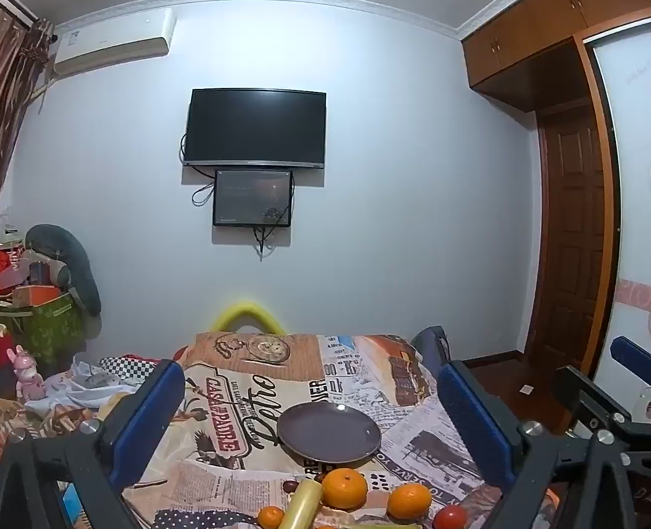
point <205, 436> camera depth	44.2 cm
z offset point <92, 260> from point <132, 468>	126.5 cm
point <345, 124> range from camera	156.6 cm
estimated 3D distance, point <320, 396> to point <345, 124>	142.2 cm
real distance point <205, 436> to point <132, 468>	47.5 cm
